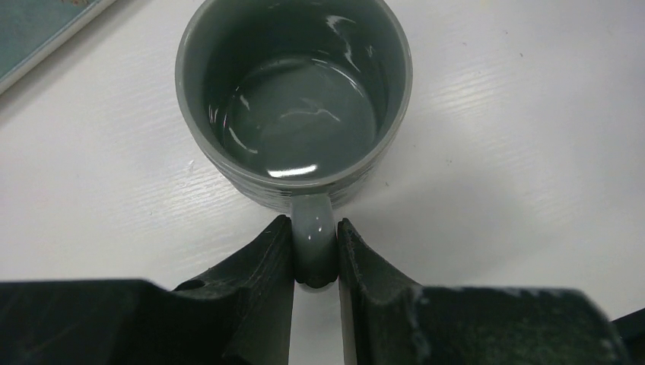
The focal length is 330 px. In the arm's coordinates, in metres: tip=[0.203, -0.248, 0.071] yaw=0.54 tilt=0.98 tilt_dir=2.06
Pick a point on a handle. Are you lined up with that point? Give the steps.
Handle: pixel (312, 216)
Spot straight below the gripper: (316, 222)
Gap right in the picture: about -0.002 m
Gap up in the picture: about 0.002 m
Picture right, in the arm's axes = (cos(yaw), sin(yaw)) = (cos(0.54), sin(0.54)) = (0.858, 0.514)
Picture up, in the arm's axes = (-sin(yaw), cos(yaw)) = (-0.514, 0.858)
Move = gap right * picture right + gap up * picture up = -0.002 * (0.858, 0.514) + 0.002 * (-0.514, 0.858) = (-0.003, 0.001) m
New position = tip + move = (0.203, -0.248) + (-0.003, 0.001) = (0.200, -0.247) m
Distance to move = sqrt((-0.003)^2 + 0.001^2) = 0.003 m
Lined up (within 0.02 m)? 0.003 < 0.02, so yes
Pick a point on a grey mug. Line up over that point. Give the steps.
Grey mug: pixel (294, 66)
Spot straight below the gripper: (316, 222)
Gap right in the picture: about -0.011 m
Gap up in the picture: about 0.082 m
Picture right, in the arm's axes = (cos(yaw), sin(yaw)) = (cos(0.54), sin(0.54)) = (0.858, 0.514)
Picture up, in the arm's axes = (-sin(yaw), cos(yaw)) = (-0.514, 0.858)
Move = gap right * picture right + gap up * picture up = -0.011 * (0.858, 0.514) + 0.082 * (-0.514, 0.858) = (-0.052, 0.065) m
New position = tip + move = (0.203, -0.248) + (-0.052, 0.065) = (0.151, -0.183) m
Distance to move = sqrt((-0.052)^2 + 0.065^2) = 0.083 m
Lined up before moving (within 0.02 m)? 0.083 >= 0.02, so no
